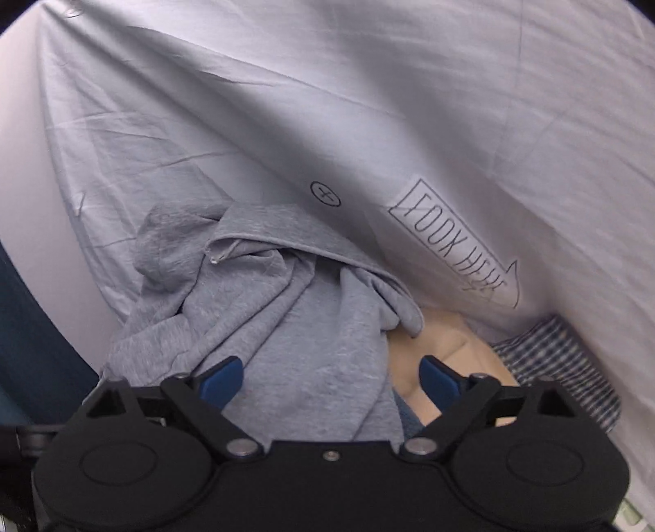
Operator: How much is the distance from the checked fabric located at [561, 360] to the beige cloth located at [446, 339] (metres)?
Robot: 0.126 metres.
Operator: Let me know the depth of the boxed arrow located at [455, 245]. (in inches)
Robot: 9.0 inches.
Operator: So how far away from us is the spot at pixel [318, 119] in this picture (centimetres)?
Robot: 19.7 centimetres.
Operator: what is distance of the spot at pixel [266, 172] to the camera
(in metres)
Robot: 0.243 metres.
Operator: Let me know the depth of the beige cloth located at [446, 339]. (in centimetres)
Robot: 24.9 centimetres.
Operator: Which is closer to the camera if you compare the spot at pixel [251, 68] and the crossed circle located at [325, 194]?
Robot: The spot at pixel [251, 68].
